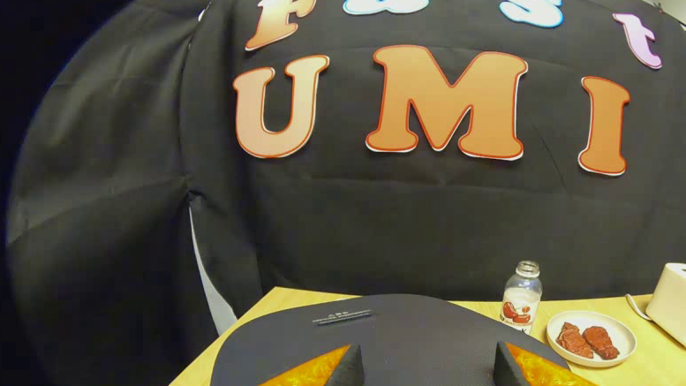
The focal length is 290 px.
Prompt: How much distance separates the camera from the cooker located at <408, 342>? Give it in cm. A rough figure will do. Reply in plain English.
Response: The camera is separated from the cooker located at <408, 342> by 16 centimeters.

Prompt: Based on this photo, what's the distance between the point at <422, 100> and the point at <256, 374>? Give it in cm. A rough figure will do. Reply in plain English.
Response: The point at <422, 100> and the point at <256, 374> sit about 60 centimeters from each other.

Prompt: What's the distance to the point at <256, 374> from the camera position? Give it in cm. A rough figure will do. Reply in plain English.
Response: Looking through the camera, the point at <256, 374> is about 14 centimeters away.

